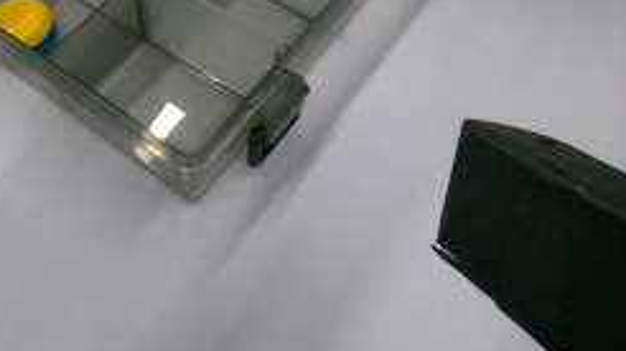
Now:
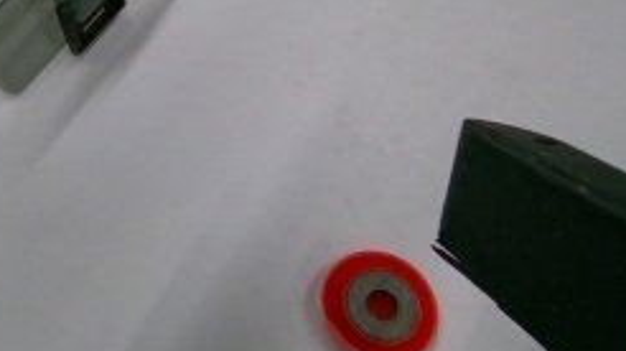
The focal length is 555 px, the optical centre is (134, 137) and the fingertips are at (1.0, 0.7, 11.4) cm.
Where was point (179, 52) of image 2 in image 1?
[351, 168]
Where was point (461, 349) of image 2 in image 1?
out of view
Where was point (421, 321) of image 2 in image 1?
out of view
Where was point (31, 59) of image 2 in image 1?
[215, 171]
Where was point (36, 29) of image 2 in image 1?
[226, 147]
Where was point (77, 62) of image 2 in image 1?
[251, 172]
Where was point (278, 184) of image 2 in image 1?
[460, 314]
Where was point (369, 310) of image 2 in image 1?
out of view
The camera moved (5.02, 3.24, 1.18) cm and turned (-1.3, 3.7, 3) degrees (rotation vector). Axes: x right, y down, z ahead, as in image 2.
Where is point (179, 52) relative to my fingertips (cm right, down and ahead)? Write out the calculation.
In image 1: (351, 168)
Lens distortion: small
With the camera's turn undone = (351, 168) rotated by (1.3, -3.7, -3) degrees = (311, 145)
Shift in x = 311 - 179 = 132 px
Pixels from centre = 311 - 134 = 177 px
Depth = (focal length * move right - pixels from centre * move ahead) / shift = (555 * 5.02 - 177 * 1.18) / 132 = (2786.1 - 208.86) / 132 = 2577.24 / 132 = 19.5 cm
Right of the camera = (x - centre x) * depth / focal length = (179 - 134) * 19.5 / 555 = 1.6 cm
Down from the camera = (y - centre y) * depth / focal length = (52 - 137) * 19.5 / 555 = -3.0 cm
Offset = (right, down, depth) - fingertips = (1.6, -3.0, 19.5) - (1.0, 0.7, 11.4) = (0.6, -3.7, 8.1) cm
If I closed now, would that point be between the fingertips? no
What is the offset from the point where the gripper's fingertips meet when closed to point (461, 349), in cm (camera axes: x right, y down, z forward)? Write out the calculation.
In image 1: out of view, so can't triangulate
Depth ≈ 14.4 cm
Right of the camera ≈ 8.6 cm
Down from the camera ≈ 5.6 cm
Offset = (right, down, depth) - fingertips = (8.6, 5.6, 14.4) - (1.0, 0.7, 11.4) = (7.6, 4.9, 3.0) cm
If I closed now, would that point be between the fingertips? no
